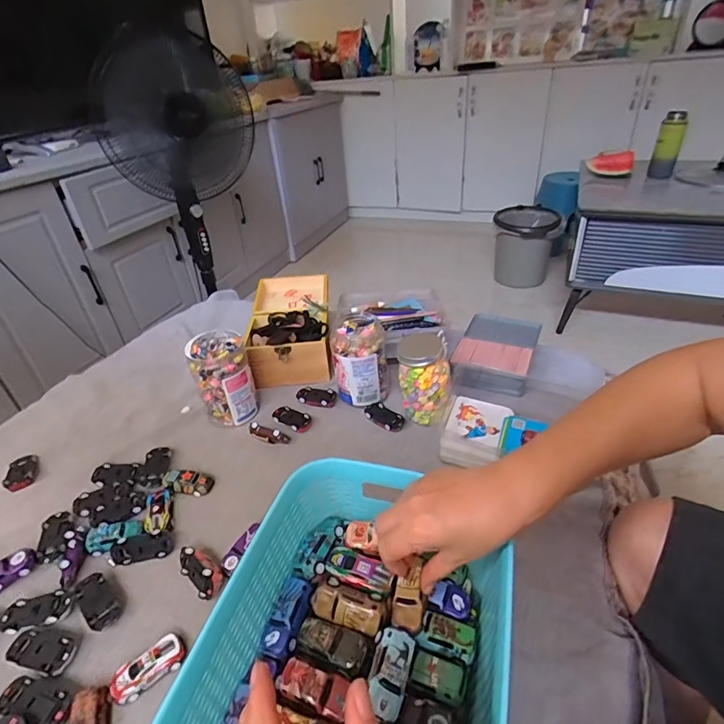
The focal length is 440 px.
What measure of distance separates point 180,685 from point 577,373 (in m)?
0.709

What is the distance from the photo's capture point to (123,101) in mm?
1318

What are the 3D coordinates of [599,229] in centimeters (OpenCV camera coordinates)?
(76.7, -42.6, 142.0)

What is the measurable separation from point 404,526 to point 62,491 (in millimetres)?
488

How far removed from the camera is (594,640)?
42.3 centimetres

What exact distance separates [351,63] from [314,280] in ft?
6.891

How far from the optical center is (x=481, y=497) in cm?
34.1

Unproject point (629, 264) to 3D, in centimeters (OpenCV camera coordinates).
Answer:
(88.4, -32.1, 145.3)

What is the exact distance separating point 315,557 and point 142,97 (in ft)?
4.765

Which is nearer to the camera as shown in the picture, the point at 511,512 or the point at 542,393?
the point at 511,512

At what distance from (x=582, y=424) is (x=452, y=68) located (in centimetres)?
254.4

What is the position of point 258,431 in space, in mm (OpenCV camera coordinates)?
(-151, 102, 643)

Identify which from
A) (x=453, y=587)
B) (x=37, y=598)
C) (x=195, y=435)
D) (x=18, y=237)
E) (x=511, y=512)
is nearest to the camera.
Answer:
(x=511, y=512)

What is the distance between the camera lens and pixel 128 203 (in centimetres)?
136.5

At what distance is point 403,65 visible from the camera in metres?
2.384

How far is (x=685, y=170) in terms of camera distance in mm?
1552

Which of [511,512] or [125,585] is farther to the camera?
[125,585]

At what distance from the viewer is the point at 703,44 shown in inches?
78.05

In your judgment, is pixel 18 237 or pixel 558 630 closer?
pixel 558 630

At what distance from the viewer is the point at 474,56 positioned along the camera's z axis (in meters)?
2.238

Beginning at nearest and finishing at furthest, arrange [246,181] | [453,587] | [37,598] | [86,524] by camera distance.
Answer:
[453,587], [37,598], [86,524], [246,181]

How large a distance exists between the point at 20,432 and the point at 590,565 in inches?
33.10

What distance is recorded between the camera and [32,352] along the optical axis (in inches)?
47.81
